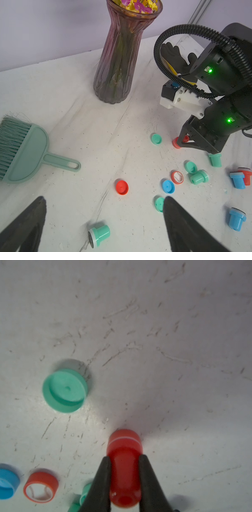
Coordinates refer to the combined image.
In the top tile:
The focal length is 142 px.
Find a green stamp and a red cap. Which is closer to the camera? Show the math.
Green stamp: at (100, 236), depth ~ 23.7 cm
Red cap: at (121, 187), depth ~ 29.7 cm
Comparison: 23.7 < 29.7
Closer: green stamp
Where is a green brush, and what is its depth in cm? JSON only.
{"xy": [17, 152], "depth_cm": 28.8}
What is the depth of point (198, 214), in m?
0.299
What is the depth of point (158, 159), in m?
0.342
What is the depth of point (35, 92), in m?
0.372
